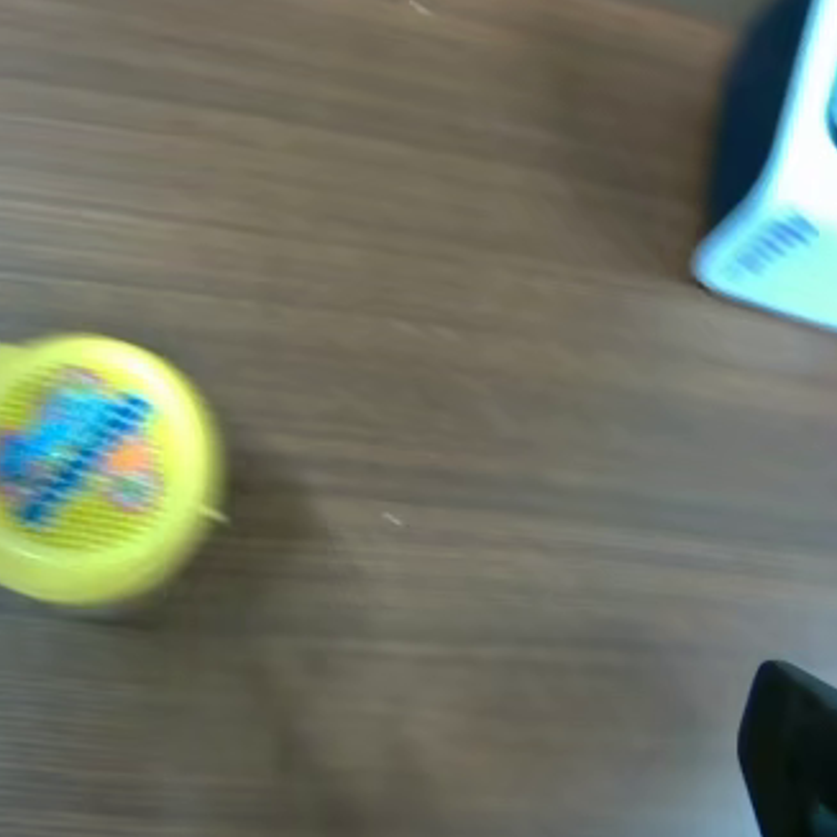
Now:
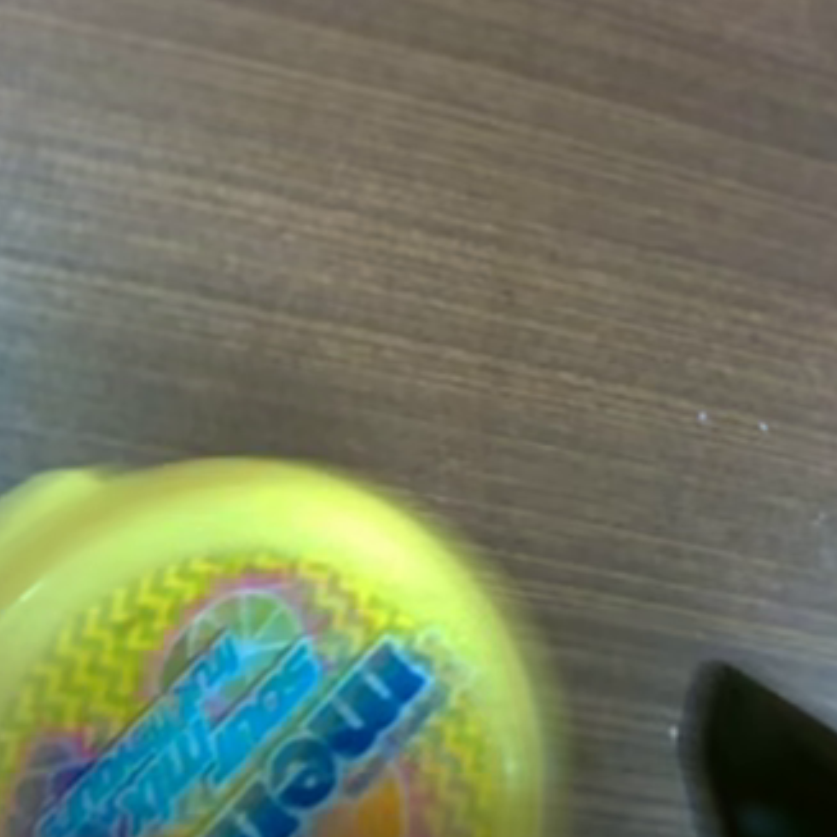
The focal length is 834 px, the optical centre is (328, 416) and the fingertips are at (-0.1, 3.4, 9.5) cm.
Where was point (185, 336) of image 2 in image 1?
[72, 307]
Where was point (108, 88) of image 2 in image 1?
[4, 152]
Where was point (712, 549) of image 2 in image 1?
[414, 410]
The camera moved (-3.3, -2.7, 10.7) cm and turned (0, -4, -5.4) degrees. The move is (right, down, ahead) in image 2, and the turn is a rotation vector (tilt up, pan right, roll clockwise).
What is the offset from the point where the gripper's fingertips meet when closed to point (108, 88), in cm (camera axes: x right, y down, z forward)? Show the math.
Same point in image 1: (4, 152)
Lens distortion: small
With the camera's turn undone = (4, 152) rotated by (0, 4, 5.4) degrees = (95, 132)
Shift in y = 132 − 88 = 44 px
Pixels from centre = 132 − 416 = -284 px
Depth = (focal length × move down − pixels from centre × move ahead) ÷ shift = (834 × (-2.7) − (-284) × 10.7) ÷ 44 = (-2251.8 − (-3038.8)) ÷ 44 = 787 ÷ 44 = 17.9 cm
Right of the camera = (x − centre x) × depth ÷ focal length = (108 − 328) × 17.9 ÷ 834 = -4.7 cm
Down from the camera = (y − centre y) × depth ÷ focal length = (88 − 416) × 17.9 ÷ 834 = -7.0 cm
Offset = (right, down, depth) − fingertips = (-4.7, -7.0, 17.9) − (-0.1, 3.4, 9.5) = (-4.6, -10.4, 8.4) cm
Between the fingers? no
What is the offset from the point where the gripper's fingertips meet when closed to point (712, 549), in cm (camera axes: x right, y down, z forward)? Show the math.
Same point in image 1: (414, 410)
Lens distortion: small
With the camera's turn undone = (414, 410) rotated by (0, 4, 5.4) degrees = (473, 421)
Shift in x = 473 − 712 = -239 px
Pixels from centre = 473 − 328 = 145 px
Depth = (focal length × move right − pixels from centre × move ahead) ÷ shift = (834 × (-3.3) − 145 × 10.7) ÷ (-239) = (-2752.2 − 1551.5) ÷ (-239) = -4303.7 ÷ (-239) = 18.0 cm
Right of the camera = (x − centre x) × depth ÷ focal length = (712 − 328) × 18.0 ÷ 834 = 8.3 cm
Down from the camera = (y − centre y) × depth ÷ focal length = (549 − 416) × 18.0 ÷ 834 = 2.9 cm
Offset = (right, down, depth) − fingertips = (8.3, 2.9, 18.0) − (-0.1, 3.4, 9.5) = (8.4, -0.5, 8.5) cm
Between the fingers? no
